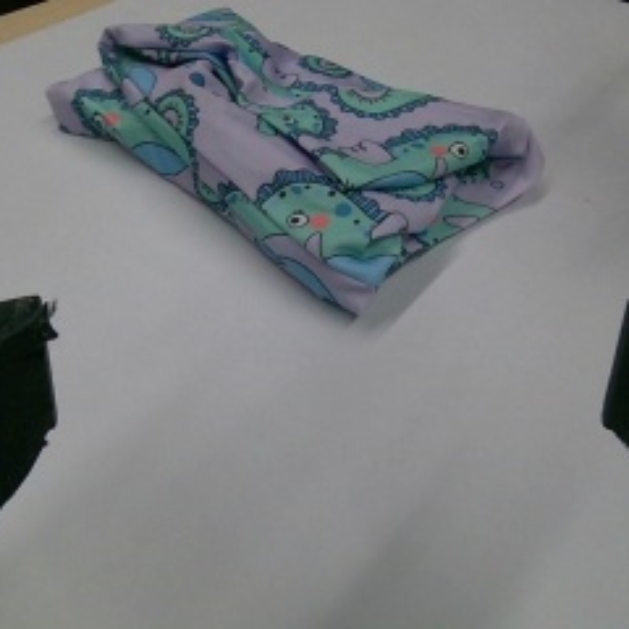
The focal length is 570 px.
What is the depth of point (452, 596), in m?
0.165
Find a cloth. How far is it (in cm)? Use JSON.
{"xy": [297, 145], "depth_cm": 25.8}
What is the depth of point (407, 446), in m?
0.197
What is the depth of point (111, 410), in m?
0.204
